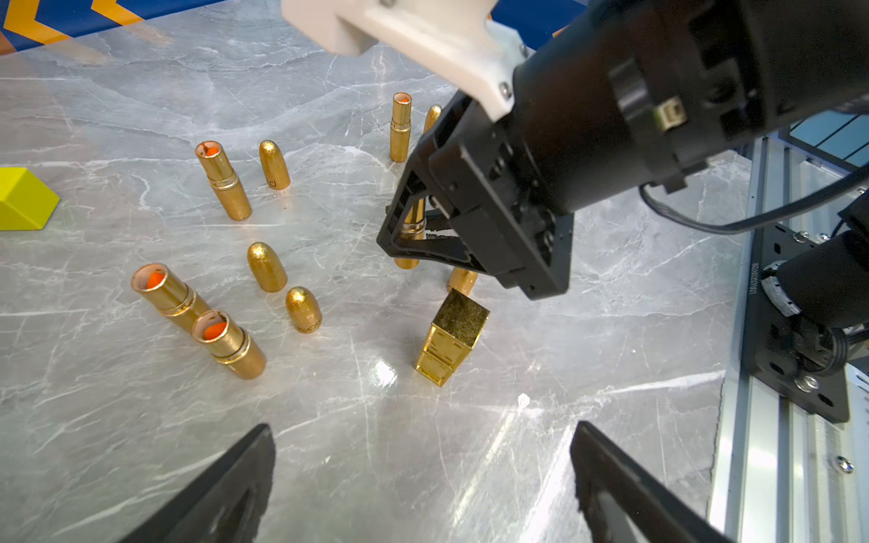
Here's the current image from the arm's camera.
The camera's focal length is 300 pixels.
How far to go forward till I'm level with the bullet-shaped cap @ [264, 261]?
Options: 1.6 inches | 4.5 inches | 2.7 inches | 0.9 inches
4.5 inches
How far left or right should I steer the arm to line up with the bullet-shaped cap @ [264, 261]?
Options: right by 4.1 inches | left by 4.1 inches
left by 4.1 inches
